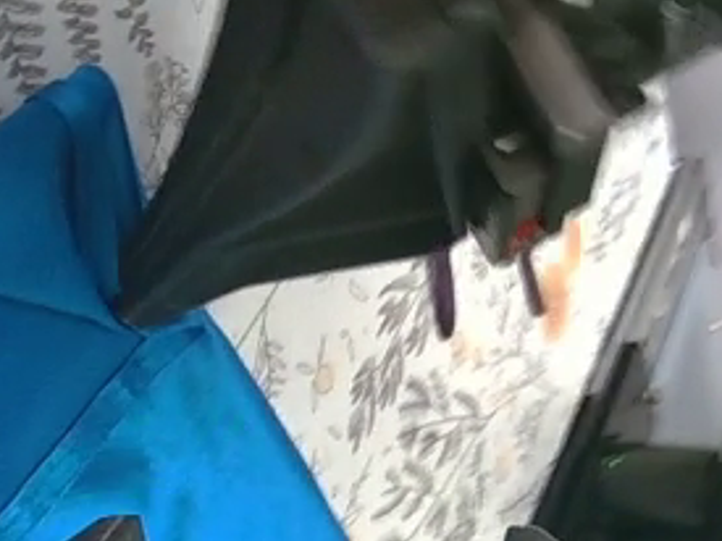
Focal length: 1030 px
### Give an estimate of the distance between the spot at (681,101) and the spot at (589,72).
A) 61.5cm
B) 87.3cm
A)

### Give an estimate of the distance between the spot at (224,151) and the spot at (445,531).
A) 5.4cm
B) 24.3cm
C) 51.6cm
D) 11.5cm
B)

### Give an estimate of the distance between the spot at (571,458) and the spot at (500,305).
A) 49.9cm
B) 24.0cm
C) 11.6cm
C)

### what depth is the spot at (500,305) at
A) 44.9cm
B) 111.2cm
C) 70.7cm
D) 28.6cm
A)

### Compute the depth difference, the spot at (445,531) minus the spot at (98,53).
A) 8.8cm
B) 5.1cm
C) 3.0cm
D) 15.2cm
D)

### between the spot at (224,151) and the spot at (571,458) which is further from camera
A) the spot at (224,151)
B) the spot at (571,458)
B)

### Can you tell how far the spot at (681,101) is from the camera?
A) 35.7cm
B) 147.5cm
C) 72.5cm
C)

